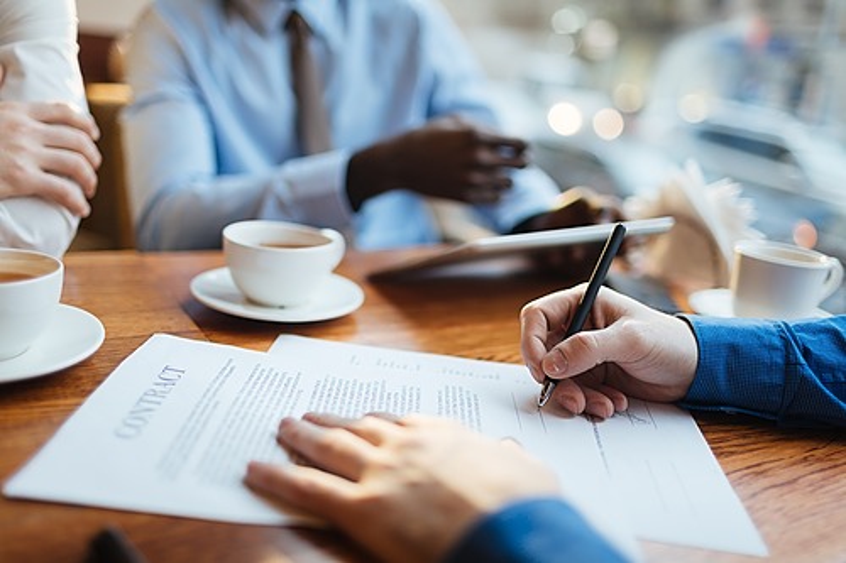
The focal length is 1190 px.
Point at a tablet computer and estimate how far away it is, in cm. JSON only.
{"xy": [523, 244], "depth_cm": 100.7}
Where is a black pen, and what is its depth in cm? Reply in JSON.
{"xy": [587, 298], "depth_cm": 83.0}
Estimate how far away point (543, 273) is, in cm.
116.5
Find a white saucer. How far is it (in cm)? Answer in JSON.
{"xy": [303, 313], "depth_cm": 92.6}
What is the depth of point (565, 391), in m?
0.808
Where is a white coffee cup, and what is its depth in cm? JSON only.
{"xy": [281, 259], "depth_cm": 91.2}
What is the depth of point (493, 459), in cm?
66.5
